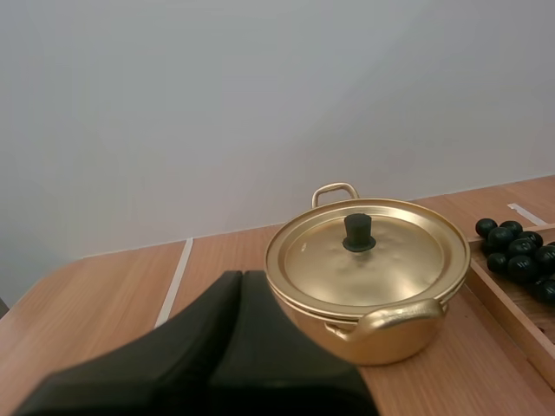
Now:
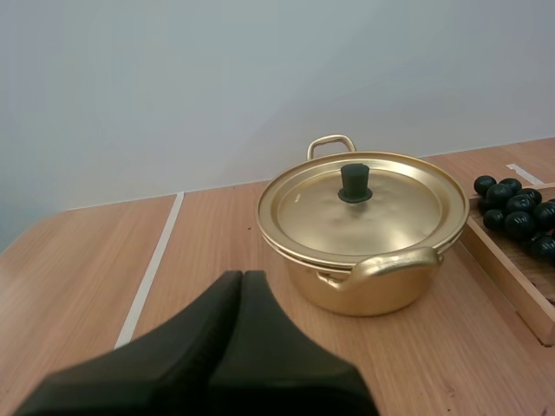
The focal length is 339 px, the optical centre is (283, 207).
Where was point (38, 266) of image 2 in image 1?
[51, 316]
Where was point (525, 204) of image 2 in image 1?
[527, 247]
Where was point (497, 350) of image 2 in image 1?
[510, 401]
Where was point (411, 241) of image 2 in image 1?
[415, 290]
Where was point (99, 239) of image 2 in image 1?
[111, 288]
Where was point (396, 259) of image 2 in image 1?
[401, 312]
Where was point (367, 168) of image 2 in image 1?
[369, 218]
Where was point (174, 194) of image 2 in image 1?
[184, 240]
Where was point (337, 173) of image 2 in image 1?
[341, 221]
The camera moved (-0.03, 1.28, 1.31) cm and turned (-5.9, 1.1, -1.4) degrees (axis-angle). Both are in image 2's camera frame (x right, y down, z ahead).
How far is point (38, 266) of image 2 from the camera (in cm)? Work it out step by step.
Same point in image 1: (51, 316)
Lens distortion: small
With the camera's turn undone = (51, 316) rotated by (5.9, -1.1, 1.4) degrees = (45, 274)
Disparity in y = 274 - 266 = 8 px, too small to triangulate
Depth ≈ 39.4 cm
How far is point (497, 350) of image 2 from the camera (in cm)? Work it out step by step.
Same point in image 1: (510, 401)
Lens distortion: small
With the camera's turn undone = (510, 401) rotated by (5.9, -1.1, 1.4) degrees = (485, 360)
Disparity in x = 485 - 497 = -12 px
Pixels from centre = 485 - 283 = 202 px
Depth = (focal length · move right - pixels from centre · move ahead) / disparity = (339 · (-0.03) - 202 · 1.31) / (-12) = (-10.17 - 264.62) / (-12) = -274.79 / (-12) = 22.9 cm
